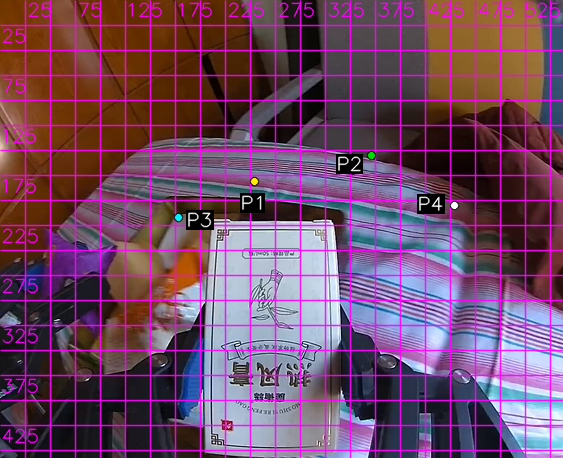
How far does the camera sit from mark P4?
Approximately 296 millimetres

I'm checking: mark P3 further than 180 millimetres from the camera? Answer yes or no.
Yes

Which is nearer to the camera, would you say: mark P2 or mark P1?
Mark P1

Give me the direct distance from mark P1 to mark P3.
Approximately 137 millimetres

